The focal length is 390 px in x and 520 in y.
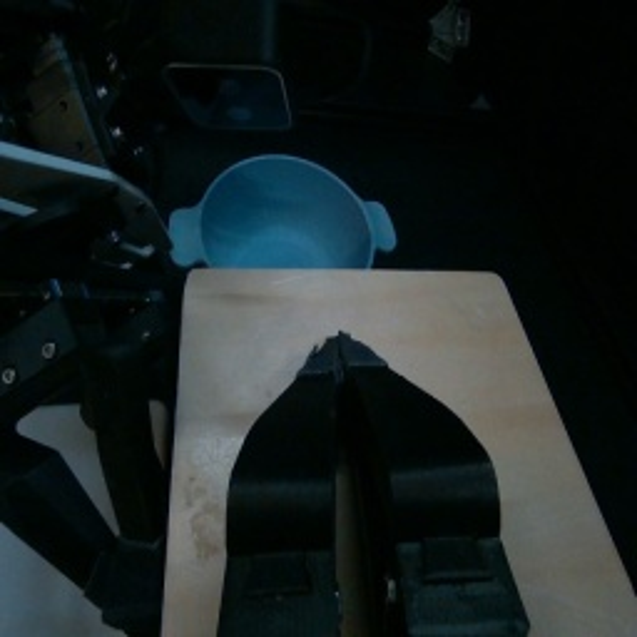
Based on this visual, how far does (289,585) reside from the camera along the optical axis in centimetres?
6.9

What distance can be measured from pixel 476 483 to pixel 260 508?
40 millimetres

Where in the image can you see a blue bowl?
(282, 217)

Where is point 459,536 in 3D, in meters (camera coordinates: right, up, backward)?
(0.026, -0.031, -0.072)

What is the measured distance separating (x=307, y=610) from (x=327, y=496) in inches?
0.57

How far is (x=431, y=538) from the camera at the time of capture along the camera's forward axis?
7.2 cm

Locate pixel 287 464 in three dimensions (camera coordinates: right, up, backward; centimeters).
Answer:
(-0.7, -2.2, -7.8)

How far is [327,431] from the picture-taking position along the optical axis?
0.290 feet

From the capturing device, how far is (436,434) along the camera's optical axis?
85mm

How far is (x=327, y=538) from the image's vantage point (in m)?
0.072

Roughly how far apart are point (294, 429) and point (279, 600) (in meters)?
0.028

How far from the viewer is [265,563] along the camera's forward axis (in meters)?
0.071

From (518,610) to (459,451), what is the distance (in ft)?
0.073

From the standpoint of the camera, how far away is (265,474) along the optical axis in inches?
2.97

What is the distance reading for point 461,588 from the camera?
0.068 metres
